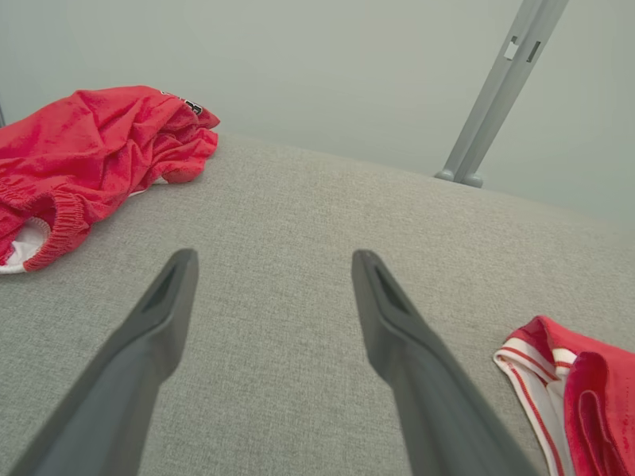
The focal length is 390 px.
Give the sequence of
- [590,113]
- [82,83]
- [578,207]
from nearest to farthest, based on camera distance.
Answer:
[82,83] < [590,113] < [578,207]

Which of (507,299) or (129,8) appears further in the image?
(129,8)

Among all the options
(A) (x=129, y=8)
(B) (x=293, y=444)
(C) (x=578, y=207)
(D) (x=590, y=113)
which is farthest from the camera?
(C) (x=578, y=207)

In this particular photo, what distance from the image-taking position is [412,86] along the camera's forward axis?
71.8cm

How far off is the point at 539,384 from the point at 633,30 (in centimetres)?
69.9

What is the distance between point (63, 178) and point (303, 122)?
552 mm

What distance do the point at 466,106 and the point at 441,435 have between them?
76.7cm

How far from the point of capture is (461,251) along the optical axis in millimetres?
351

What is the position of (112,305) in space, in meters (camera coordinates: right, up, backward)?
(-0.126, -0.042, -0.225)

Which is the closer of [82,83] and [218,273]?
[218,273]

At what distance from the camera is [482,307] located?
30.1cm

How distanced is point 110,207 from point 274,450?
0.651 feet

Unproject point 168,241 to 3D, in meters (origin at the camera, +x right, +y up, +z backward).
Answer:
(-0.111, -0.002, -0.277)

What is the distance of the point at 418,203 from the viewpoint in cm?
41.1

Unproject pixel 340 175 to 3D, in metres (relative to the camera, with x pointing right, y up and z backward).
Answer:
(0.024, 0.068, -0.426)

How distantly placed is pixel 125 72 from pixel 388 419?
73.2 centimetres

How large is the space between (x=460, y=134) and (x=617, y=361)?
2.041 ft

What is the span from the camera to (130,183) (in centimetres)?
28.9

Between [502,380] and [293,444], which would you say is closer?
[293,444]

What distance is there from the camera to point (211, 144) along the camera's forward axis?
38.8 cm

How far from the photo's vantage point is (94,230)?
268 mm

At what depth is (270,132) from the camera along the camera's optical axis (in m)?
0.760

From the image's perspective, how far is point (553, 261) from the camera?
1.233 feet
